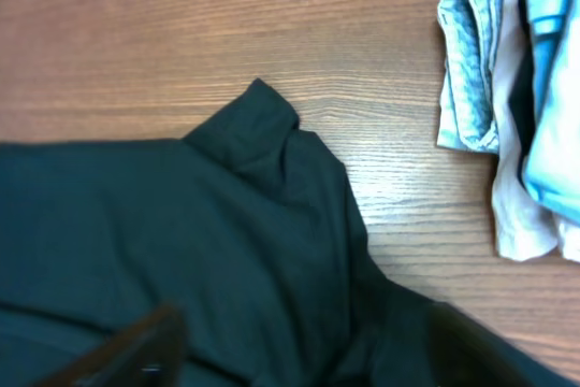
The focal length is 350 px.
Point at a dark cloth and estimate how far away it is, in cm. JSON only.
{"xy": [204, 221], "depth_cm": 36.1}
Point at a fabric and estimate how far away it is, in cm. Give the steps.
Pixel: (524, 227)
Edges: (498, 43), (529, 258)
Apparent size = √((529 - 498)² + (258 - 43)²) = 217 px
True size ≈ 17.6 cm
Distance = focal length × true size / apparent size = 350 × 17.6 / 217 = 28.4 cm
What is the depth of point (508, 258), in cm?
31.6
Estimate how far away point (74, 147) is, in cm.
40.1
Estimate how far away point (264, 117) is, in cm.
36.3
